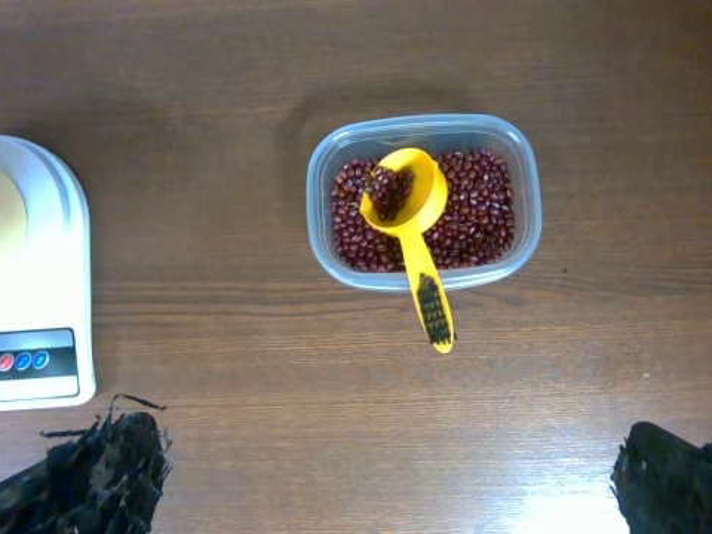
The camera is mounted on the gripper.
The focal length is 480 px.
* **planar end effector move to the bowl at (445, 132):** Right by 3 cm; up by 1 cm.
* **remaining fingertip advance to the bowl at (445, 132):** 28 cm.
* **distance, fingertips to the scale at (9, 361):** 42 cm.
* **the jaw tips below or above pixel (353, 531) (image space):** Above.
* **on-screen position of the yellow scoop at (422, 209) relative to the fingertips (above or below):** Above.
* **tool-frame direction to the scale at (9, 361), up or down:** Down.
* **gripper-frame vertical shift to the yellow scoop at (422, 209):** Down by 3 cm.
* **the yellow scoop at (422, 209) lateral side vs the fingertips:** Right.
